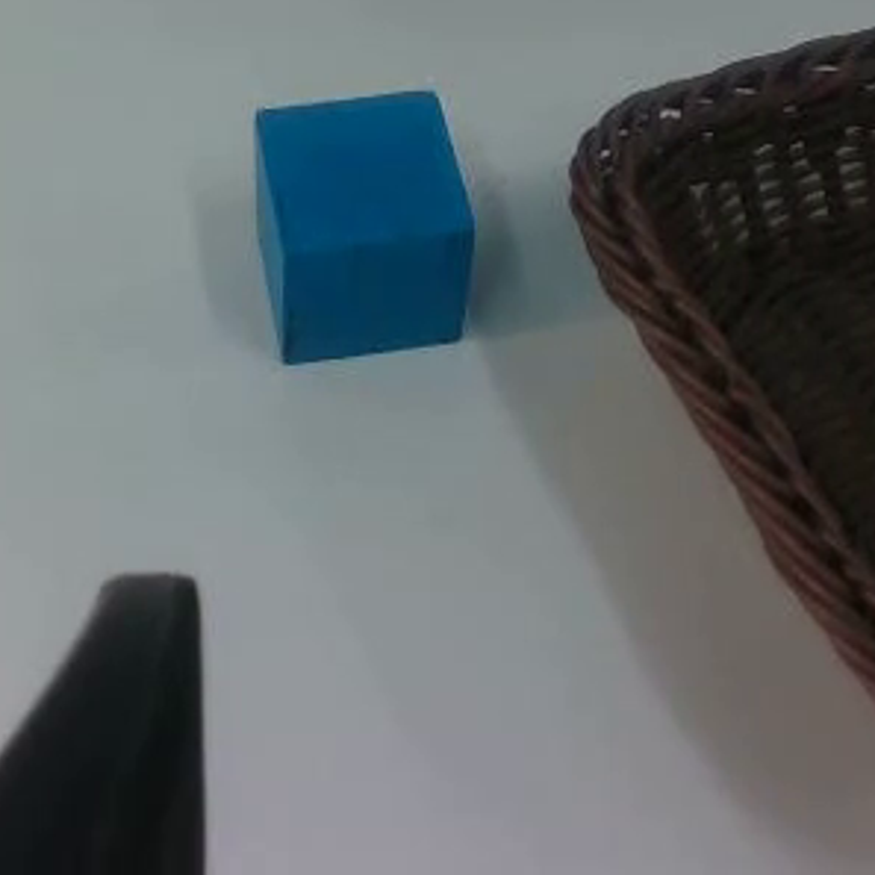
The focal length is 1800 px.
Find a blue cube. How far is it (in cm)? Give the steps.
Location: (360, 228)
Edges: (350, 98), (382, 352)
Apparent size = sqrt((382 - 350)**2 + (352 - 98)**2) = 256 px
Physical size ~ 6.8 cm
Depth = focal length * physical size / apparent size = 1800 * 6.8 / 256 = 47.8 cm
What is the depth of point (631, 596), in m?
0.43
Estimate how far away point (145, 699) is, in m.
0.09
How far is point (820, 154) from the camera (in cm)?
46.2
